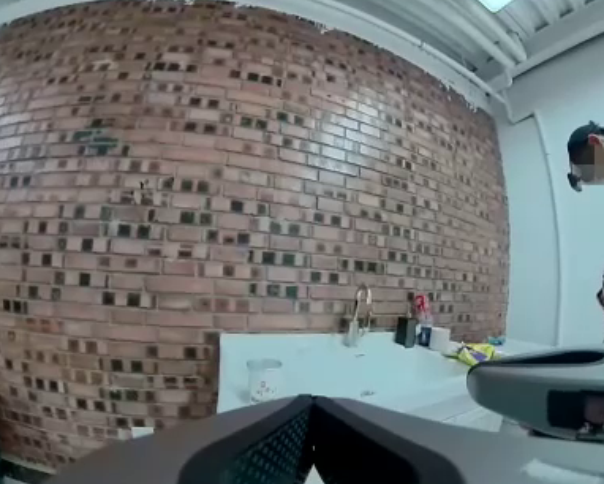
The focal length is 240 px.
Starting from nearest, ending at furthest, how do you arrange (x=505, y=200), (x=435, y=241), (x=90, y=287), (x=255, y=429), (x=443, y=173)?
(x=255, y=429), (x=90, y=287), (x=435, y=241), (x=443, y=173), (x=505, y=200)

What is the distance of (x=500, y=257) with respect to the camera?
136.8cm

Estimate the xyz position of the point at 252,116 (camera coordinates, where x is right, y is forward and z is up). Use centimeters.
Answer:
(-20.7, 95.7, 53.0)

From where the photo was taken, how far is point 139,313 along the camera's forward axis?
0.719 meters

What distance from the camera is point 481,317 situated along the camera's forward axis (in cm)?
123.1

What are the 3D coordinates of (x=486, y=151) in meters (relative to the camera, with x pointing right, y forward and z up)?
(1.358, 1.495, 0.729)

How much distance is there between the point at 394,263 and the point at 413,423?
1070 millimetres

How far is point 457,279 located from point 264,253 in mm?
1077

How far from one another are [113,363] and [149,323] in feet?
0.693

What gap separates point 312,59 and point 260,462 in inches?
57.62

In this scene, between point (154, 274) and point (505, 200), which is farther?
point (505, 200)

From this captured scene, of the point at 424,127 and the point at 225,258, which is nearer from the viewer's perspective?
the point at 225,258

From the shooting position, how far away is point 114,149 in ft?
2.537

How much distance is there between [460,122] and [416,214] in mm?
936

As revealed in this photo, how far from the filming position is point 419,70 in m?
1.388

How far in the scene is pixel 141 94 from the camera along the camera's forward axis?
0.832 meters

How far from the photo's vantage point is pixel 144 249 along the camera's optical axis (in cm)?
76.0

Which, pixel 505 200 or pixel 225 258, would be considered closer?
pixel 225 258

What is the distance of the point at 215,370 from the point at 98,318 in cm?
46.6

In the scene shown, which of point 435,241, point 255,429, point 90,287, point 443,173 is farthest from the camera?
point 443,173

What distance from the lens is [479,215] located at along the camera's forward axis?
1336 mm

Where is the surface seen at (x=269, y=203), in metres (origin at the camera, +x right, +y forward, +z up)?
(-0.125, 0.922, 0.151)

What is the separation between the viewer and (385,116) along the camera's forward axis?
1.187m
